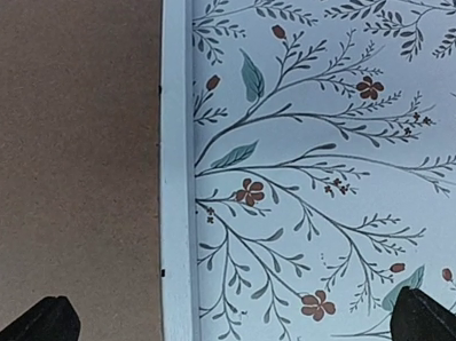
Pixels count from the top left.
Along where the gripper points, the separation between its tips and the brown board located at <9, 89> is 14cm.
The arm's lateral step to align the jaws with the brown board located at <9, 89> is 13cm to the left.
